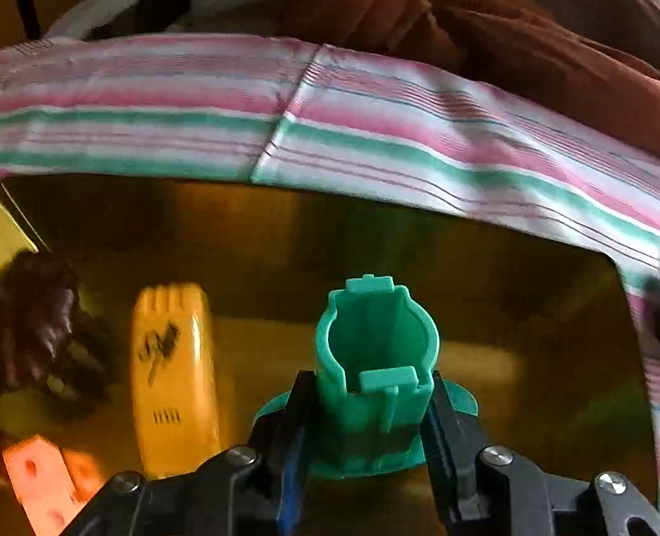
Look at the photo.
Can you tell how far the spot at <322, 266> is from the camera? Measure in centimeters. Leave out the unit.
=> 15.7
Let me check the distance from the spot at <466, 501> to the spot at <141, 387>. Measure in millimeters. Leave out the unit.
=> 96
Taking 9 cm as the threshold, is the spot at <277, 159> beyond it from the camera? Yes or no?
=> Yes
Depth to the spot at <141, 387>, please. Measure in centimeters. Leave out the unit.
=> 10.6
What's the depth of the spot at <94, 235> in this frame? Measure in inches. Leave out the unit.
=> 6.1
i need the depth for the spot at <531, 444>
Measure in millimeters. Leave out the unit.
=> 132
